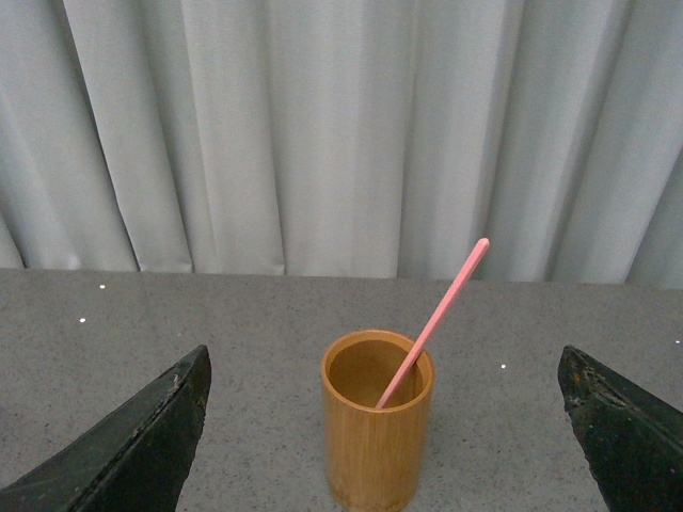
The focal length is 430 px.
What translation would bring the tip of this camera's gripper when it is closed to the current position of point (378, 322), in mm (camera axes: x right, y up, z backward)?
(39, -57, -449)

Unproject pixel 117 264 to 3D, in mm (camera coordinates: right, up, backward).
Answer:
(-343, -4, -647)

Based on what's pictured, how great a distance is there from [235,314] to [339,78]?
0.324 m

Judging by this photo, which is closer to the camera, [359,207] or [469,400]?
[469,400]

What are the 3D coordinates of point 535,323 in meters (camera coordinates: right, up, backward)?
(0.251, -0.081, -0.550)

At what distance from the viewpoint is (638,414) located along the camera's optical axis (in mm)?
76

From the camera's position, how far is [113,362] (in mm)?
486

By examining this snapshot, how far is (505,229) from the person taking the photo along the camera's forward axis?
0.647 meters

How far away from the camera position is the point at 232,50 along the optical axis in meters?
0.474

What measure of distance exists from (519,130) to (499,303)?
0.777ft

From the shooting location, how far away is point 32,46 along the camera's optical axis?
483 millimetres

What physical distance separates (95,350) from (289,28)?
0.444m

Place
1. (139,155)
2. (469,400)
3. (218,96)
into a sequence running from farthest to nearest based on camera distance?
(139,155) → (218,96) → (469,400)

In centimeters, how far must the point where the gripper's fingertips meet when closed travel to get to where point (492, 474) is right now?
34.1

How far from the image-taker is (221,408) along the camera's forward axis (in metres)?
0.431

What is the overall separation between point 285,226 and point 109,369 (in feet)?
0.957

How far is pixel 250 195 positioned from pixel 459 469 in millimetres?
406

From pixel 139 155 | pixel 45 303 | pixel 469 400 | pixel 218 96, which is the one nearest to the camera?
pixel 469 400

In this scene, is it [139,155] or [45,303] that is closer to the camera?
[139,155]

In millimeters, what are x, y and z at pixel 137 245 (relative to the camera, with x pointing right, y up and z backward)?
(-301, 23, -622)

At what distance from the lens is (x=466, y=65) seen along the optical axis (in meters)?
0.505

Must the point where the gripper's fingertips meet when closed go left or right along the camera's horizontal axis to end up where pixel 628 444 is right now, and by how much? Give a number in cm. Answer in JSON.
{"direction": "right", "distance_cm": 4.6}

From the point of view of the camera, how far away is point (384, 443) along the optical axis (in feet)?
0.956

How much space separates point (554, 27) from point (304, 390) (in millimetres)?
510

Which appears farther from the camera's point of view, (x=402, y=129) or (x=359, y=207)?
(x=359, y=207)

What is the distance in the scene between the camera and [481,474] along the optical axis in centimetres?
37.1

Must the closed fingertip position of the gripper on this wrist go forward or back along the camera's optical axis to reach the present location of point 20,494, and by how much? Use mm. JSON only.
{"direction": "back", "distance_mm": 42}
